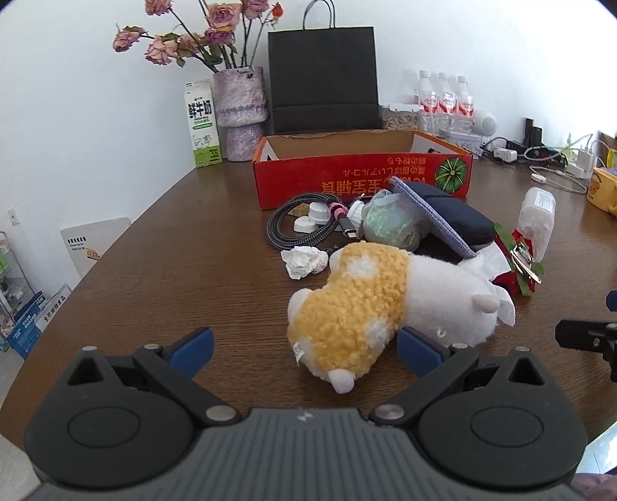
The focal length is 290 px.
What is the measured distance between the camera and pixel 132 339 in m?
0.207

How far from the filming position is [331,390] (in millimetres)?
165

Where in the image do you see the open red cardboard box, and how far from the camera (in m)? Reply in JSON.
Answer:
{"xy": [363, 175], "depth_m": 0.376}

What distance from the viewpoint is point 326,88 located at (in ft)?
1.931

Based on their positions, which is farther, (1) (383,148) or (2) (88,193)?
(2) (88,193)

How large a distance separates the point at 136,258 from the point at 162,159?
0.597 metres

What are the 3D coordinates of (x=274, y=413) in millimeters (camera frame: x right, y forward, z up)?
(-7, 59, -36)

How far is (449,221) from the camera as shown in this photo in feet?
0.803

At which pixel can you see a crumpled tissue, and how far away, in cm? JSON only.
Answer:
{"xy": [303, 261], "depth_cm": 25.3}

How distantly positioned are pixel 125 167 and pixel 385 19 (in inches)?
35.90

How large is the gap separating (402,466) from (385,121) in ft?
2.355

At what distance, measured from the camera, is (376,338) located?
0.152m

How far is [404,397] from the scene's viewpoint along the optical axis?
0.066 meters

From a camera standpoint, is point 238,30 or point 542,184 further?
point 238,30

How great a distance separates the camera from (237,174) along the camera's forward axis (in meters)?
0.590

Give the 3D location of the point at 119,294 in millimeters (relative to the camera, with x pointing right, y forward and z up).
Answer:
(-199, 259, -39)

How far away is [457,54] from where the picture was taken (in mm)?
593

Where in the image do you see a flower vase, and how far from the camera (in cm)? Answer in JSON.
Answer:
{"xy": [241, 111], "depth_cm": 60.3}

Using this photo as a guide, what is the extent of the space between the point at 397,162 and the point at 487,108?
629 mm

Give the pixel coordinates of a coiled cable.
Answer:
(293, 221)

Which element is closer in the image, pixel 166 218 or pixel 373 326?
pixel 373 326
